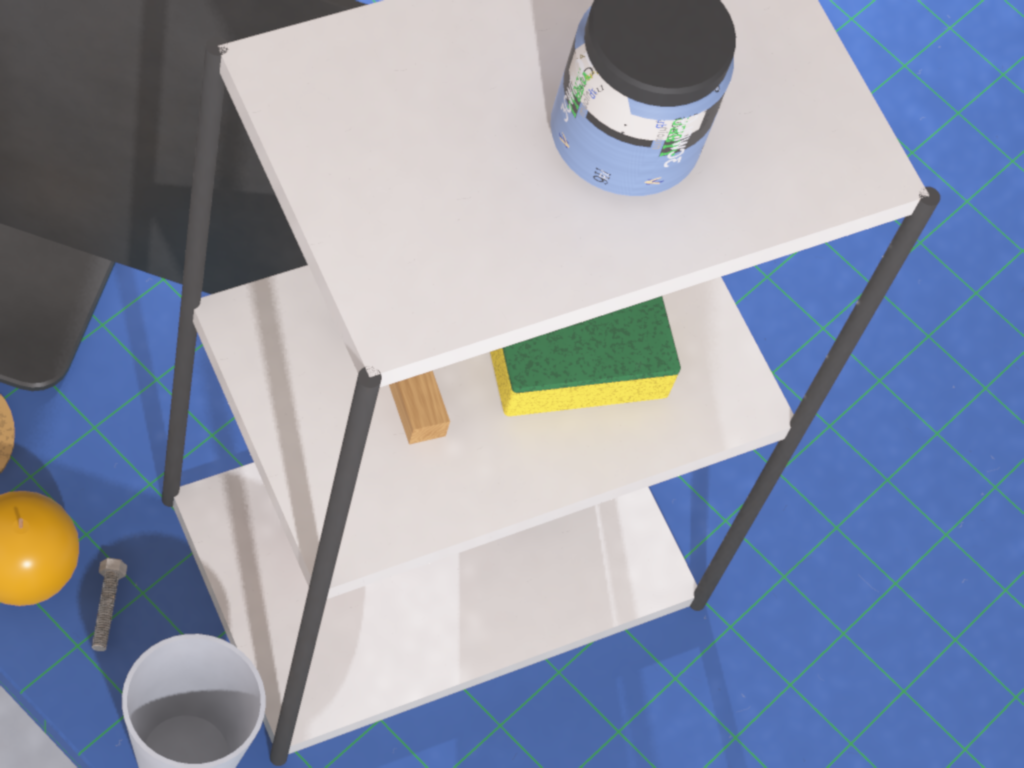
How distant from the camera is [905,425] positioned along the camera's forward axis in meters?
1.927

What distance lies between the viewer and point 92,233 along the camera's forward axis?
177.8 cm

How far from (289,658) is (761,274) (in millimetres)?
480

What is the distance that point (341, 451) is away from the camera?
4.338ft

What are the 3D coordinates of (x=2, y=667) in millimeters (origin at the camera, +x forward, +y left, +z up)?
(1733, 337, -187)

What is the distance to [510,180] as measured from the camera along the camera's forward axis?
1319 millimetres

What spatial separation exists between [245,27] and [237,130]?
0.109 meters

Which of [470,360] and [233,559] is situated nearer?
[470,360]

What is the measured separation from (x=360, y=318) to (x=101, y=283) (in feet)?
2.087

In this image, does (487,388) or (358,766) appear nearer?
(487,388)

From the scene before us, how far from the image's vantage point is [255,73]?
132.4cm

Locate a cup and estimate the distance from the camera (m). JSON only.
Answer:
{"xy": [192, 704], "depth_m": 1.721}

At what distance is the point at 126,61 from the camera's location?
158.9 cm

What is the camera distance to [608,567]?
5.969 ft

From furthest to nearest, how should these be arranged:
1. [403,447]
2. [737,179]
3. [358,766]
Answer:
[358,766] > [403,447] > [737,179]

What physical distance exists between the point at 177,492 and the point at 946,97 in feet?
2.311

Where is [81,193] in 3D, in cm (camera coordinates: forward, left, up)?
(173.7, 28.5, 12.6)

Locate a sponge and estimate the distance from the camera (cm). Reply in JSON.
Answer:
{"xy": [590, 363], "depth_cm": 154.2}

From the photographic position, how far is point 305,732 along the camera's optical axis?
1.729 m
